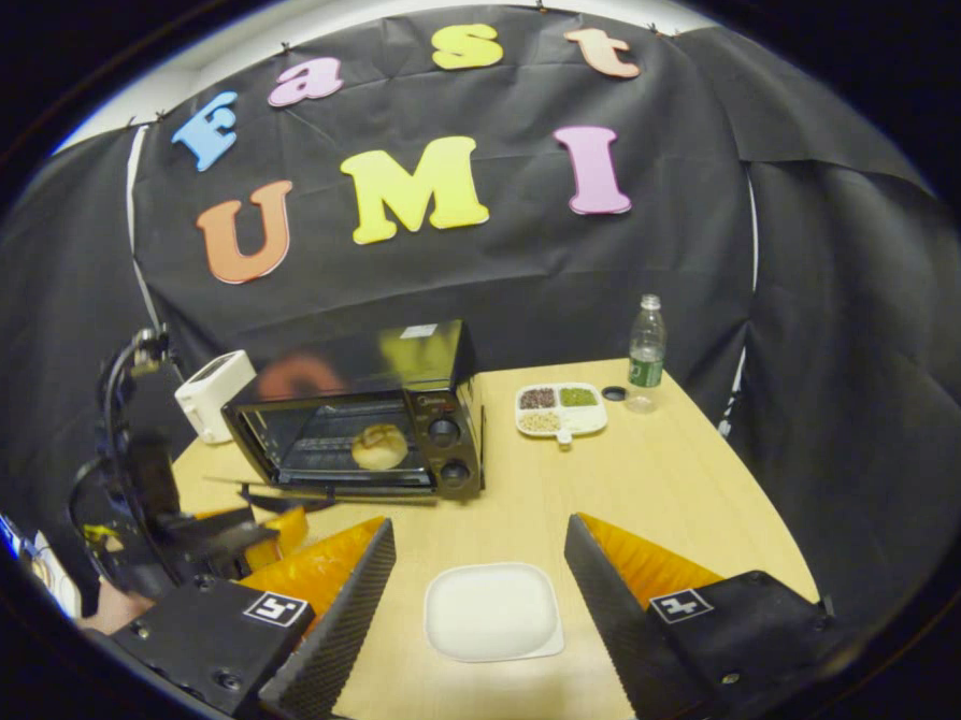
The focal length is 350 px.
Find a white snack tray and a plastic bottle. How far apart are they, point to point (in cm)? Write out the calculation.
White snack tray: pixel (581, 418), depth ~ 54.3 cm
Plastic bottle: pixel (647, 330), depth ~ 50.3 cm
Difference across the image ~ 19.4 cm
Depth difference = 54.3 - 50.3 = 4.0 cm
Straight-line distance = sqrt(difference across the image**2 + depth difference**2) = sqrt(19.4**2 + 4.0**2) = 19.8 cm
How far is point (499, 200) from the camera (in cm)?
76.2
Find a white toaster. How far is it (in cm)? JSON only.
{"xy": [221, 378], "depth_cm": 63.9}
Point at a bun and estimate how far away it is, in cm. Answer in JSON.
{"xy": [379, 450], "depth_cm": 45.5}
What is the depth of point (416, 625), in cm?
28.3
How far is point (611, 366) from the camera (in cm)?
70.0
